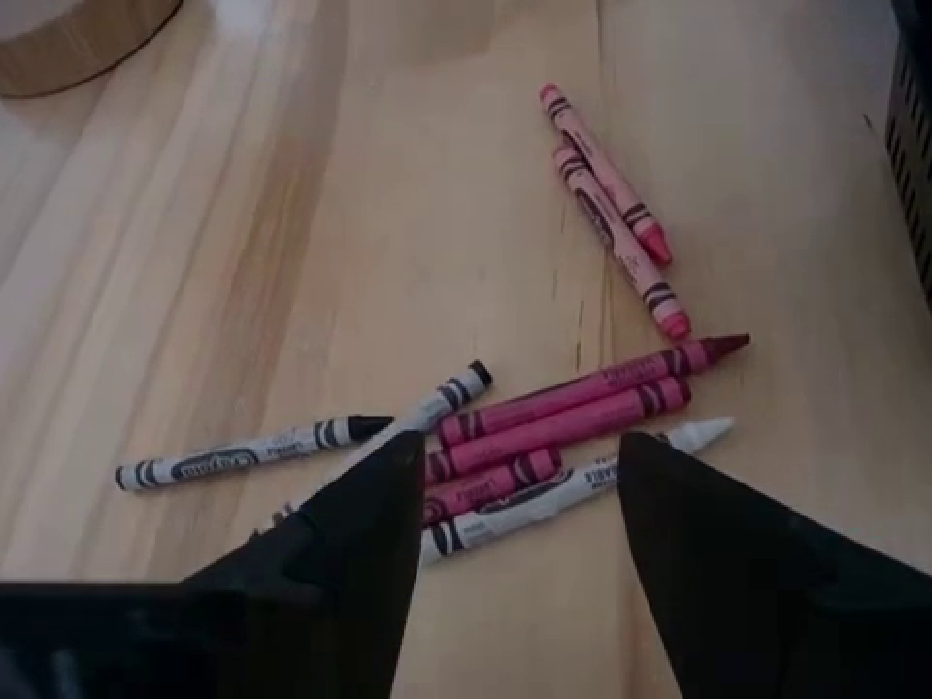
Prompt: A person stands across from the camera looking straight at it. To that person, is the pinkish-red crayon at pixel (684, 360) on the left or right side of the silvery-grey crayon at pixel (334, 433)?
Response: left

Prompt: To pass between the pinkish-red crayon at pixel (684, 360) and the silvery-grey crayon at pixel (334, 433) without going around either, which side of the silvery-grey crayon at pixel (334, 433) should the fingers skim past, left or right?
Response: right

